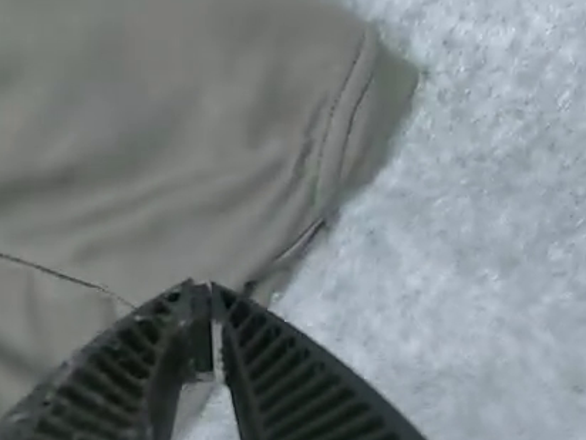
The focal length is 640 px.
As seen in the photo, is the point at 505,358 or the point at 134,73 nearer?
the point at 134,73

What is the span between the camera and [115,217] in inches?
8.54

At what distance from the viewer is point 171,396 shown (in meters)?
0.110

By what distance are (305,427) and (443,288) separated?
157mm

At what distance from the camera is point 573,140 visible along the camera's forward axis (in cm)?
23.4

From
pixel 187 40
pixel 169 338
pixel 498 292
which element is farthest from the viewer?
pixel 498 292

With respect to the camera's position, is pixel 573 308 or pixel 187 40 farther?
pixel 573 308

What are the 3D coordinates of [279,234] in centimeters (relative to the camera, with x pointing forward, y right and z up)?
(22.6, -0.5, -0.5)

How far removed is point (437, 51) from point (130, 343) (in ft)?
0.507

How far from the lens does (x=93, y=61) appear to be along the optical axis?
204mm

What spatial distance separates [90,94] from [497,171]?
0.466ft

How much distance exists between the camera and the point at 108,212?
21.6 cm

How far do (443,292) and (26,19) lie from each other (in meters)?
0.171

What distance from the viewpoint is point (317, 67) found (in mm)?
214

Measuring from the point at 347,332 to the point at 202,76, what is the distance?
0.347 feet

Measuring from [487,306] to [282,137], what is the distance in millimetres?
100

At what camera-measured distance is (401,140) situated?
225 mm

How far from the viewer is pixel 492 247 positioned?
0.240 meters

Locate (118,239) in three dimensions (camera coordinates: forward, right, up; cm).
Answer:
(21.9, -6.0, -0.7)

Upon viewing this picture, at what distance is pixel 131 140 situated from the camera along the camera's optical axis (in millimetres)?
212

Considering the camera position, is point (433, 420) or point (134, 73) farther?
point (433, 420)

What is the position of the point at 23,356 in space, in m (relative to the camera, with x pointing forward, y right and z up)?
(0.224, -0.095, -0.048)

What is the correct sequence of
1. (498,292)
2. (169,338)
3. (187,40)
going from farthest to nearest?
(498,292) → (187,40) → (169,338)
